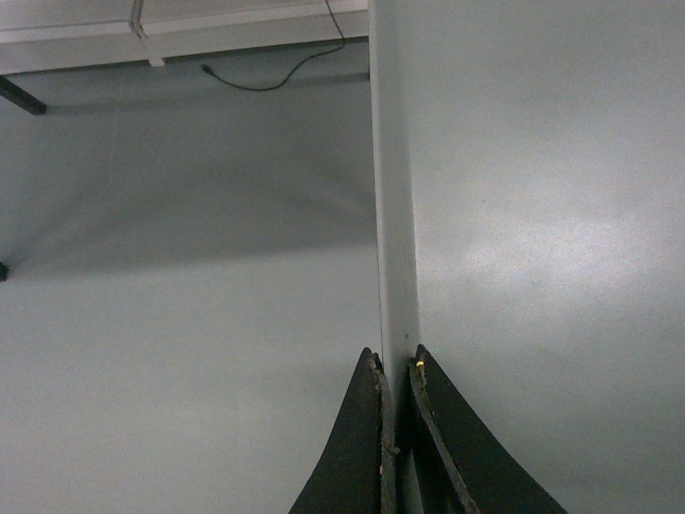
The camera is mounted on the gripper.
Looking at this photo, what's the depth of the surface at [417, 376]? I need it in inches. 3.3 in
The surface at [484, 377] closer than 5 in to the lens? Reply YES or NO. YES
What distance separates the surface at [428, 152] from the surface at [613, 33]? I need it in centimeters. 6.3 cm
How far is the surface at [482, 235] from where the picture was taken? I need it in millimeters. 112 mm
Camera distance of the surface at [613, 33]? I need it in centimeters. 12.4 cm
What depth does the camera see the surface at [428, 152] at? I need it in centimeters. 12.8 cm
